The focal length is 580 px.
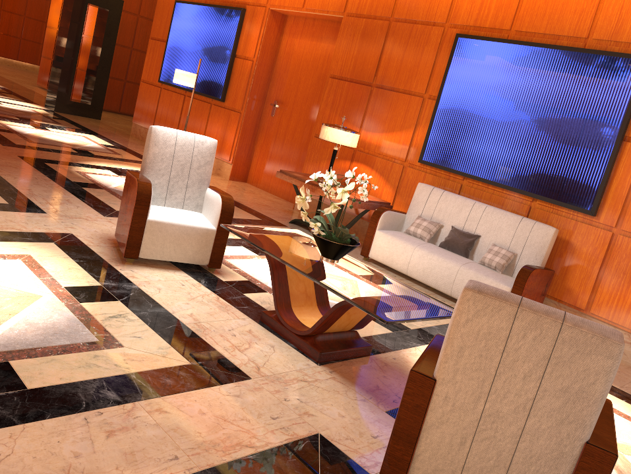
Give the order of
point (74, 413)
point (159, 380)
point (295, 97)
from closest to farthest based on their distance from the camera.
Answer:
point (74, 413) < point (159, 380) < point (295, 97)

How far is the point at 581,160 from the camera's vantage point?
5372 mm

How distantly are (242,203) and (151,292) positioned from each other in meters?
3.86

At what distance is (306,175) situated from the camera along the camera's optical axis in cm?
714

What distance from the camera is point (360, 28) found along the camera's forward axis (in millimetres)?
7294

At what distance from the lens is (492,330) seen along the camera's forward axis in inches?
80.5

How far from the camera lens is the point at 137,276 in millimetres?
4017

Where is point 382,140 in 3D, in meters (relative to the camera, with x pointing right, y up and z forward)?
(0.80, 1.16, 7.02)

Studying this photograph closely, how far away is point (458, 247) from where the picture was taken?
577 centimetres

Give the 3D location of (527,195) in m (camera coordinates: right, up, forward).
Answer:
(2.08, 0.40, 5.71)

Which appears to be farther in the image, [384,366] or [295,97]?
[295,97]

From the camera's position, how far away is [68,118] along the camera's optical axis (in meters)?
11.2

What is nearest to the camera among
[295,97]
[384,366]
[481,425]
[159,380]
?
[481,425]

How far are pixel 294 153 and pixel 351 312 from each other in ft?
17.6

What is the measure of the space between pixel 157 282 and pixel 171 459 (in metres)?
1.92

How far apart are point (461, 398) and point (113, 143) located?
8.67 m

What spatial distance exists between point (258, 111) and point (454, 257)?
15.1 ft

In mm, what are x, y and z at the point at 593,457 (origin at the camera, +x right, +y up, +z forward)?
(938, -740, 1993)

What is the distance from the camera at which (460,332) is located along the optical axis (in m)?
2.10

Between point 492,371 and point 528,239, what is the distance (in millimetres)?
3662

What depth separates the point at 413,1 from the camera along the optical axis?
6.75 metres

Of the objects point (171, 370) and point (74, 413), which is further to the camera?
point (171, 370)

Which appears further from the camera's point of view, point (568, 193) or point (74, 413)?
point (568, 193)
